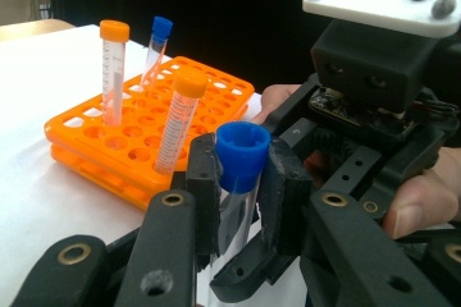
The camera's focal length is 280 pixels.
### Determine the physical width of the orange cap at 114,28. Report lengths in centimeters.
2.0 centimeters

